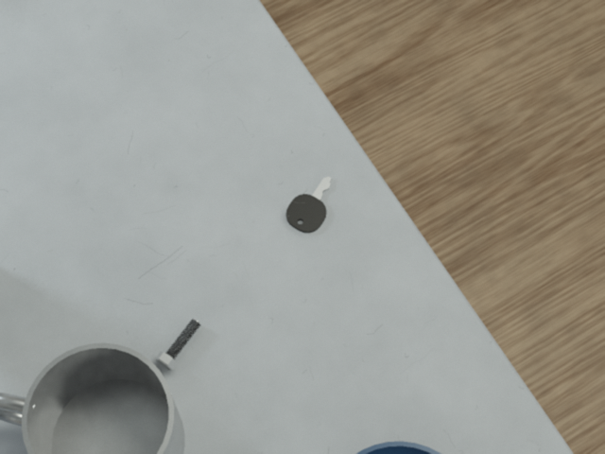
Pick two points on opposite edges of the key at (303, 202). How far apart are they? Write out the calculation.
True size: about 2.3 cm
Edge pixels: (292, 201), (325, 206)
Apparent size = sqrt((325 - 292)^2 + (206 - 201)^2) = 33 px
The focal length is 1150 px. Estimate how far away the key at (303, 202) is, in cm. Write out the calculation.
Distance = focal length * true size / apparent size = 1150 * 2.3 / 33 = 80.2 cm
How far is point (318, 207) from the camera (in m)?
0.793
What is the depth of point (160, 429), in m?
0.735
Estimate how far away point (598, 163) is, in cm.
152.4
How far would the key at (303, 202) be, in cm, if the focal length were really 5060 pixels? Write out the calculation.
Distance = focal length * true size / apparent size = 5060 * 2.3 / 33 = 352.7 cm
